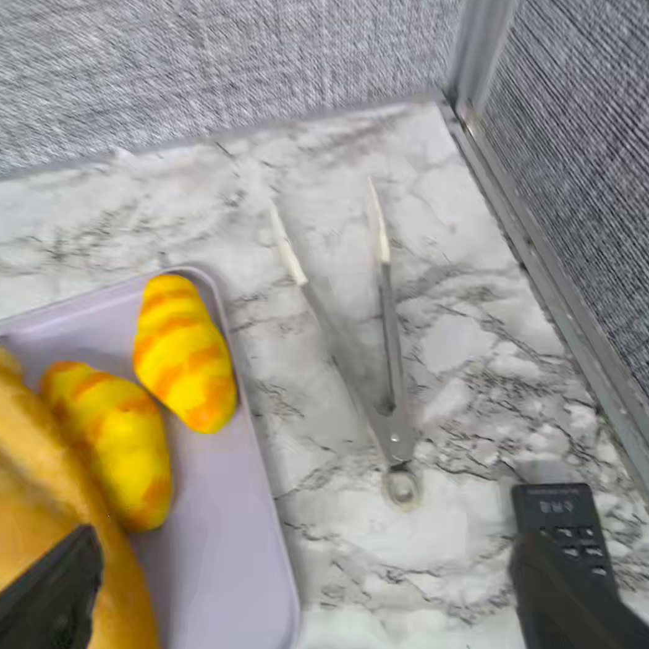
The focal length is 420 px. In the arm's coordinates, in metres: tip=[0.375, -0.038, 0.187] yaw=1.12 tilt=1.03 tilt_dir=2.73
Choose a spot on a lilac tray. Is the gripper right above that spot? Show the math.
Lilac tray: at (214, 557)
Going straight down, the gripper lands at: (323, 577)
Offset right in the picture ~ -0.066 m
Offset up in the picture ~ 0.009 m
Picture right, in the arm's axes = (cos(yaw), sin(yaw)) = (cos(1.12), sin(1.12)) = (0.436, 0.900)
Picture up, in the arm's axes = (-sin(yaw), cos(yaw)) = (-0.900, 0.436)
Move = offset right * picture right + offset up * picture up = -0.066 * (0.436, 0.900) + 0.009 * (-0.900, 0.436) = (-0.037, -0.055) m
Target = tip + move = (0.375, -0.038) + (-0.037, -0.055) = (0.338, -0.093) m
Distance to move = sqrt((-0.037)**2 + (-0.055)**2) = 0.066 m
Lined up (within 0.02 m)? 0.066 >= 0.02, so no
